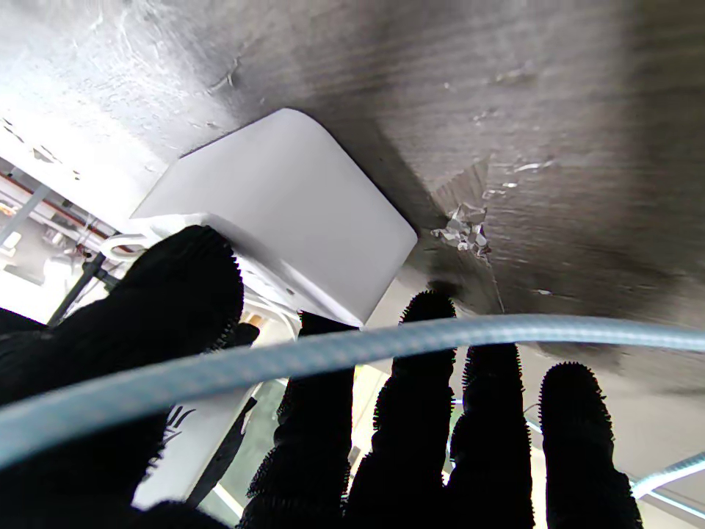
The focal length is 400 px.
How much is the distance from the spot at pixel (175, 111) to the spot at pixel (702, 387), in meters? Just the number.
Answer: 0.164
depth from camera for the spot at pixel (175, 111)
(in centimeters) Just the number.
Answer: 12.8
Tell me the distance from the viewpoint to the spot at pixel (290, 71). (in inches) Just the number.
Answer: 3.0
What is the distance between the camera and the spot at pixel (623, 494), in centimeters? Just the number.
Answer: 8.7
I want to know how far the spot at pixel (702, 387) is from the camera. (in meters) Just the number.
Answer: 0.091
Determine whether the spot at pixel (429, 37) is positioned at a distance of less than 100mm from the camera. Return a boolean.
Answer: True
